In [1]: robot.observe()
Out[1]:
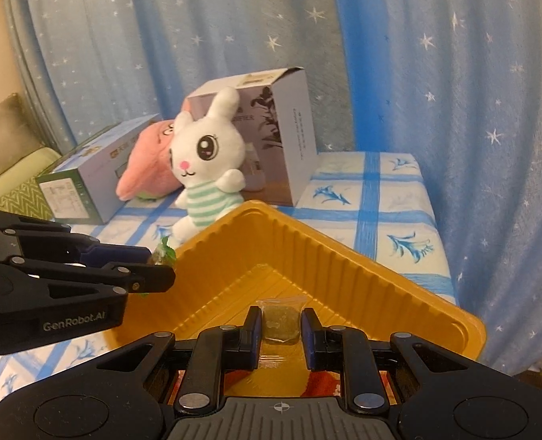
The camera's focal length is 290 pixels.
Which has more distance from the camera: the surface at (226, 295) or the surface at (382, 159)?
The surface at (382, 159).
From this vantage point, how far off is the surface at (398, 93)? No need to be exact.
About 48 cm.
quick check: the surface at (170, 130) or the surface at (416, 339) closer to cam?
The surface at (416, 339).
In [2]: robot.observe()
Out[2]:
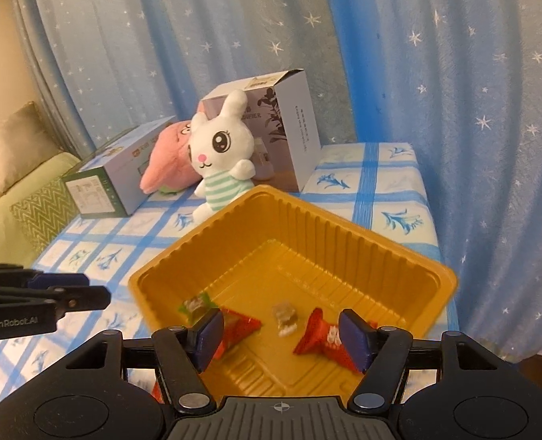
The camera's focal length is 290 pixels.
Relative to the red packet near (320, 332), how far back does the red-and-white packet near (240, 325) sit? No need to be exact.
About 4 cm.
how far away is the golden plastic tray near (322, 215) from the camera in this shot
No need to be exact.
About 31 cm.
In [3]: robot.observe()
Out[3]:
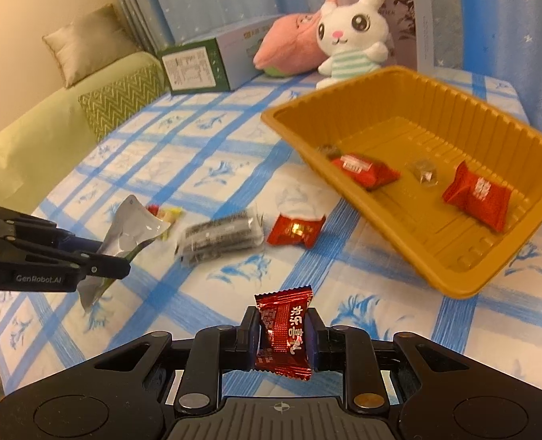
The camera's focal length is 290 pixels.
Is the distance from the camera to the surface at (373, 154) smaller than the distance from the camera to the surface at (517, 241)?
No.
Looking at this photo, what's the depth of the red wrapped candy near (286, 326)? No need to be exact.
About 13 cm.
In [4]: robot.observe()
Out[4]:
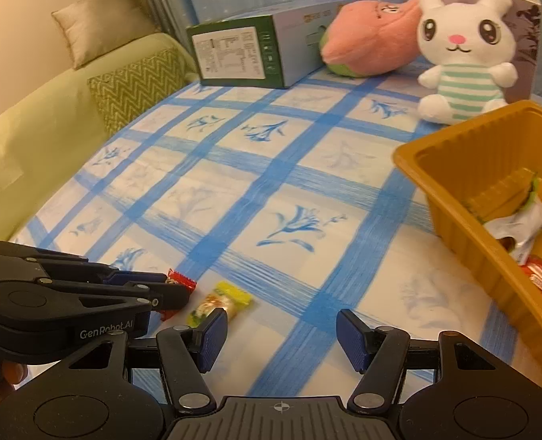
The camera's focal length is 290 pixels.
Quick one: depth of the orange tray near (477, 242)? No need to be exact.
About 13 cm.
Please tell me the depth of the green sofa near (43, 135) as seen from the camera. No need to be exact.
About 94 cm.
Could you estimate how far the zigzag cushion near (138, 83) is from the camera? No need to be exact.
About 103 cm.
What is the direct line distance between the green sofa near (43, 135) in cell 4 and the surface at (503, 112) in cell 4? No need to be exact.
About 140 cm.
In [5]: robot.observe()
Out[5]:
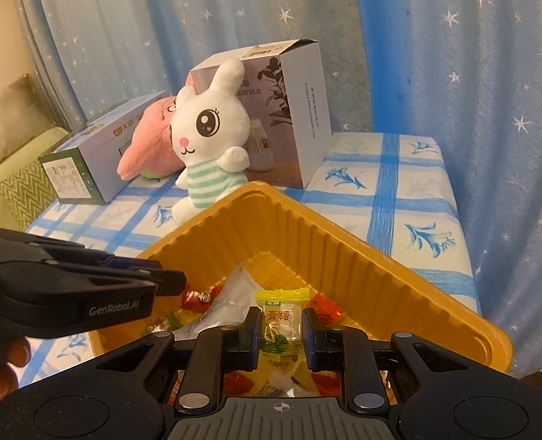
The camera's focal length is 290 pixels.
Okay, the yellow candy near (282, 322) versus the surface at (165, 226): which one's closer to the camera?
The yellow candy near (282, 322).
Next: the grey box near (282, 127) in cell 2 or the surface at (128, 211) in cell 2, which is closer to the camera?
The grey box near (282, 127) in cell 2.
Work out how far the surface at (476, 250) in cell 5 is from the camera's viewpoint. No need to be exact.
About 53 cm.
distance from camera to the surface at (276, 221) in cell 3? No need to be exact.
About 28 cm.
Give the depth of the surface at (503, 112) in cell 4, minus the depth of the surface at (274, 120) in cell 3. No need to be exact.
-10 cm.
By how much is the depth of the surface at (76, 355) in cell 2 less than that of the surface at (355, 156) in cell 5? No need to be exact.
38 cm.
